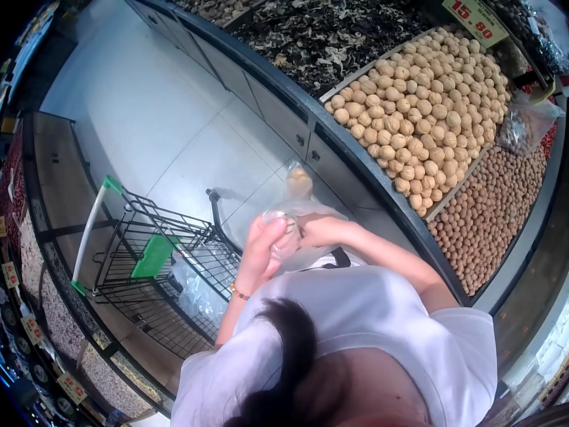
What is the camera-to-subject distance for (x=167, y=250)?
0.819 m

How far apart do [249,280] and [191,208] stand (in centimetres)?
122.8

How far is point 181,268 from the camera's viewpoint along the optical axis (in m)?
0.889

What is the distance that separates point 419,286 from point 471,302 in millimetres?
439

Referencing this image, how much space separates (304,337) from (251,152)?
1277 millimetres

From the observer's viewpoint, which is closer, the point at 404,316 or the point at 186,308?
the point at 404,316

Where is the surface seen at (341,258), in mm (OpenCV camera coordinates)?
(111, 87, 411)

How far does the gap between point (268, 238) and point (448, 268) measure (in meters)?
0.553

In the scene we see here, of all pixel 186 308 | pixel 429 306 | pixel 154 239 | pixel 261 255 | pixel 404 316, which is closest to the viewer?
pixel 404 316

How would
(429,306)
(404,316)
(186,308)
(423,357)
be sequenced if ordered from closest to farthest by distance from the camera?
(423,357) < (404,316) < (429,306) < (186,308)

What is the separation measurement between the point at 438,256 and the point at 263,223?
0.507 metres

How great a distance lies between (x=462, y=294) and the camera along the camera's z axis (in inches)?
18.96

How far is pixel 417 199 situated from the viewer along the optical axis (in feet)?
1.519

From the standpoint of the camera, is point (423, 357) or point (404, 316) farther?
point (404, 316)

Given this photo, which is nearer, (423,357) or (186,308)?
(423,357)

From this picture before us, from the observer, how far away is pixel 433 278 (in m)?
0.311

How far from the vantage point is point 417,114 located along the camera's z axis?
39.5 cm

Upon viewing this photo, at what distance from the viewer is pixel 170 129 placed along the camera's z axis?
1.286 meters

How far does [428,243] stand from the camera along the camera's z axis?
486 millimetres

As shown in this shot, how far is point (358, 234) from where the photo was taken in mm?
393

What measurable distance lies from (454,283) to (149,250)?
1.056m

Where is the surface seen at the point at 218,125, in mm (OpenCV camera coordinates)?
(-440, -577, 1316)

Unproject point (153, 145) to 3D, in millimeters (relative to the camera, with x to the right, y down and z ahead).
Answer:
(-921, -482, 1284)
